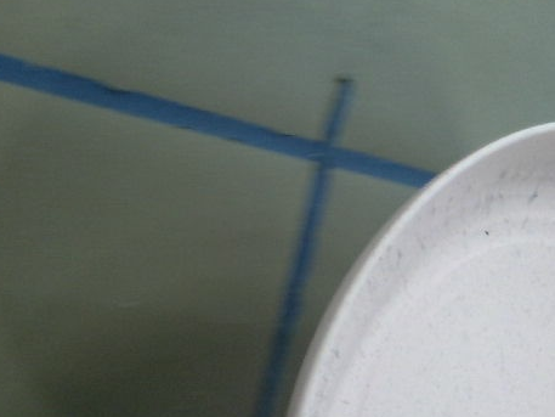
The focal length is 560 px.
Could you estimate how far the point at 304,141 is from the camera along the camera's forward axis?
0.896ft

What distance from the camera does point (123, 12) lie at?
23.1 cm

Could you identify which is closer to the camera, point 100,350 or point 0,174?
point 0,174

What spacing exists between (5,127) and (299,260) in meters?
0.143

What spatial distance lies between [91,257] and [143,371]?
56 mm

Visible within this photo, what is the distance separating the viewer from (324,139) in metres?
0.278

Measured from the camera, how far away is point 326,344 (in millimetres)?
157

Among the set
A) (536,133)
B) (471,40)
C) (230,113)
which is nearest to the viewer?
(536,133)

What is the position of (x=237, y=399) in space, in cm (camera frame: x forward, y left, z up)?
(26.3, 1.9, -9.0)

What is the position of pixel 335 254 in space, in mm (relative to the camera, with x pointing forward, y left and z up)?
(284, -29, -23)

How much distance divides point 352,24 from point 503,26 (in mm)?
102

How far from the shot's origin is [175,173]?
244 millimetres

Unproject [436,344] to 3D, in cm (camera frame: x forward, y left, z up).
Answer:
(19.4, -5.3, -4.6)

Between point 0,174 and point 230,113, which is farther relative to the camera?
point 230,113

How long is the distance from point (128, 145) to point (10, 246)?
6.2cm

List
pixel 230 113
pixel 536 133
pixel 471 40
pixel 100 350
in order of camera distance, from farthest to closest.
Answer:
pixel 471 40 → pixel 230 113 → pixel 100 350 → pixel 536 133

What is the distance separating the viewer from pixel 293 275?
27.4 centimetres

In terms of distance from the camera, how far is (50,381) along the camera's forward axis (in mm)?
222

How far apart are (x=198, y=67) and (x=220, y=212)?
6.5 centimetres

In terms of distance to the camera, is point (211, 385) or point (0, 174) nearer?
point (0, 174)

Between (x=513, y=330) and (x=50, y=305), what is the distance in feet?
0.579

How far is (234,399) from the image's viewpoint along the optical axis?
263 millimetres

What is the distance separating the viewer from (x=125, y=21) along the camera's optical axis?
23.2 cm
